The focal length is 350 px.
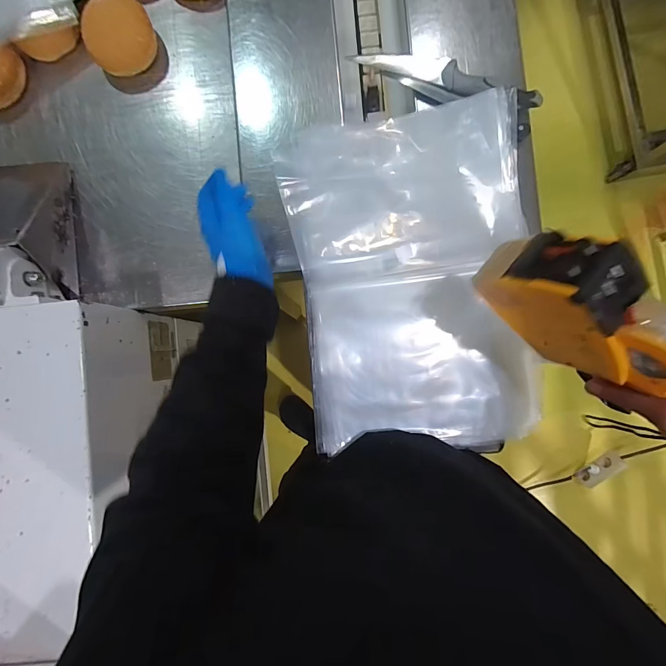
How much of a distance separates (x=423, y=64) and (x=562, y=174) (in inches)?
53.58

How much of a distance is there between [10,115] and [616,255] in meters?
0.830

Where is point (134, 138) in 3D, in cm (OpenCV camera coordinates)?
(-31.0, -30.4, 54.4)

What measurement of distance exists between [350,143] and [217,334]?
1.043ft

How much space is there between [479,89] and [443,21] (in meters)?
0.133

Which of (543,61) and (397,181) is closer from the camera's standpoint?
(397,181)

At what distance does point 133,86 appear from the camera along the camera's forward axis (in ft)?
1.790

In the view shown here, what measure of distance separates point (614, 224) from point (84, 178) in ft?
5.648

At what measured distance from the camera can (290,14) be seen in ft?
1.656

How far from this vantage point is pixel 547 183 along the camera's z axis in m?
1.559

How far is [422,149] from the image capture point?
0.455 metres

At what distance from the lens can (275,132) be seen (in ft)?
1.617

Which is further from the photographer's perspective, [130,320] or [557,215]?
[557,215]

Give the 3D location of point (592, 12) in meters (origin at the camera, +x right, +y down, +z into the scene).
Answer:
(1.004, -1.239, 1.344)

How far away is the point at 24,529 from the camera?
1.364 ft

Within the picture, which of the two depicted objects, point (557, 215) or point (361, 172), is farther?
point (557, 215)

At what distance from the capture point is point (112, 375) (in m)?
0.478

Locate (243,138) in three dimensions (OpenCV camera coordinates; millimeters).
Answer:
(-127, -278, 496)

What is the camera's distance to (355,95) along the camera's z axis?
53.3 cm

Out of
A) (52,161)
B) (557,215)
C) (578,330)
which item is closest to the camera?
(578,330)

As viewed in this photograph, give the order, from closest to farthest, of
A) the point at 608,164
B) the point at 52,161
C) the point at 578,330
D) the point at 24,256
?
the point at 578,330
the point at 24,256
the point at 52,161
the point at 608,164

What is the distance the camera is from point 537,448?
4.153 ft

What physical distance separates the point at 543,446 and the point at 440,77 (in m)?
1.262
